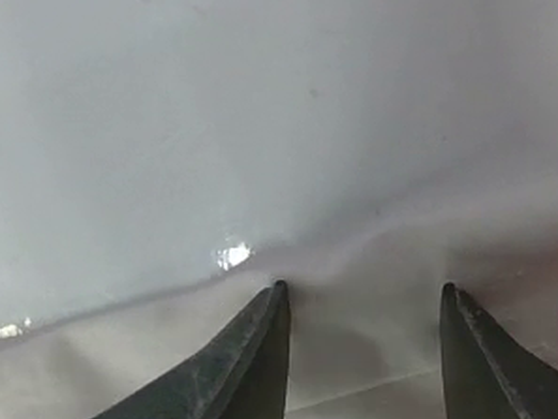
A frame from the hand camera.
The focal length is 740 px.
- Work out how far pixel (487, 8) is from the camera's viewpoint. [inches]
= 5.3
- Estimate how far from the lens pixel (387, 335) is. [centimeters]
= 15.5
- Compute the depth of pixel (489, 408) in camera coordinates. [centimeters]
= 9.1
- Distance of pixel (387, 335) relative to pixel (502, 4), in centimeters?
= 7.1
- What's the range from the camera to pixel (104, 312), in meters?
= 0.171
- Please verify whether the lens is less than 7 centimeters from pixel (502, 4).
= nope
